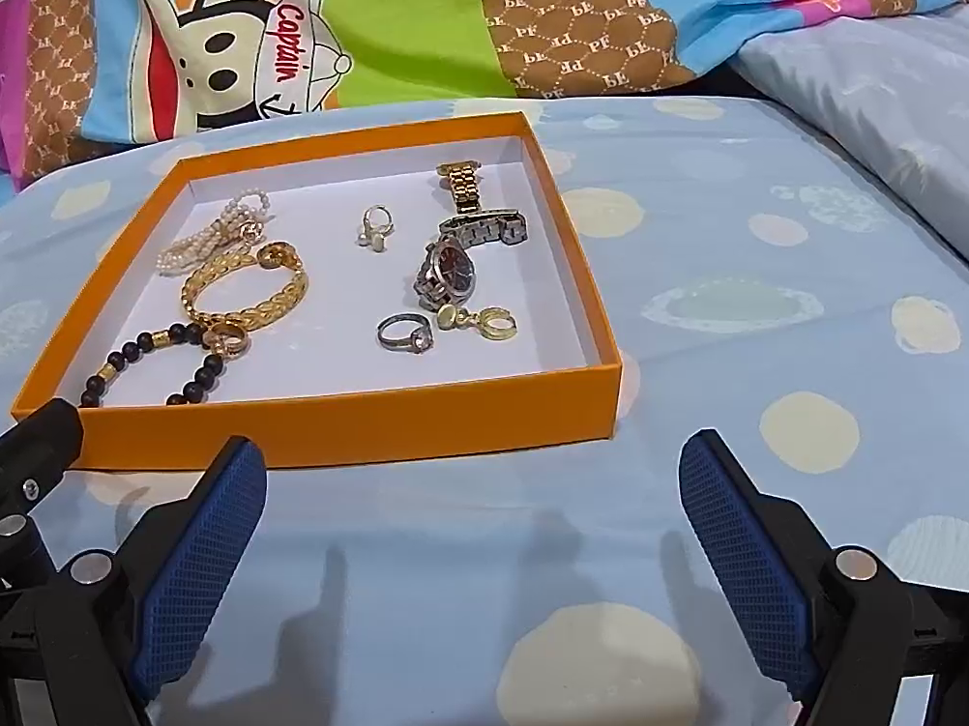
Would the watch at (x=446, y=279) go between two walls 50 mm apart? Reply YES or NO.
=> YES
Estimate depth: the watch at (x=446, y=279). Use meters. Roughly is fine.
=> Its depth is about 0.24 m.
